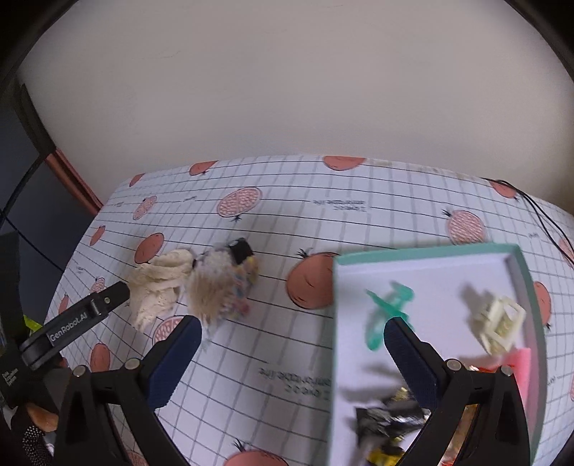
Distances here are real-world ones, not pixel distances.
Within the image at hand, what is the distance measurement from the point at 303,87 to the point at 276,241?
27.5 centimetres

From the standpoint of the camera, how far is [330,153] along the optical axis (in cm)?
38.8

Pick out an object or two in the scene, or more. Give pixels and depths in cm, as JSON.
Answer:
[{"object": "teal box", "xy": [423, 253], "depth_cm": 18.8}]

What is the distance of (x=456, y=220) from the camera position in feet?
0.73

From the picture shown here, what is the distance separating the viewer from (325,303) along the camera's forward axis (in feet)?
0.69

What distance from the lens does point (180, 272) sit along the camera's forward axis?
0.782ft

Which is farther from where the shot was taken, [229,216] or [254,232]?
[229,216]

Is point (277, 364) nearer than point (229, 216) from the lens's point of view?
Yes

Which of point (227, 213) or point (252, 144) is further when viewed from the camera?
point (252, 144)

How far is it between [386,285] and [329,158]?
0.23 metres

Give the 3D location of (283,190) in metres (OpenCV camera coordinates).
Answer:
(-0.011, -0.093, 0.318)

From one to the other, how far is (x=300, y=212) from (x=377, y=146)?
21.0cm

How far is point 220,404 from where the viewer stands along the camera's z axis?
0.17 m

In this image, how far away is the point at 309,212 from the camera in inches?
11.10

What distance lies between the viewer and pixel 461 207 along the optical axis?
23.2 centimetres

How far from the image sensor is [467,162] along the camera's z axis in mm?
288

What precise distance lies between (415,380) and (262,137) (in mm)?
454

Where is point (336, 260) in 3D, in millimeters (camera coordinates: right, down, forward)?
(42, 7, 200)
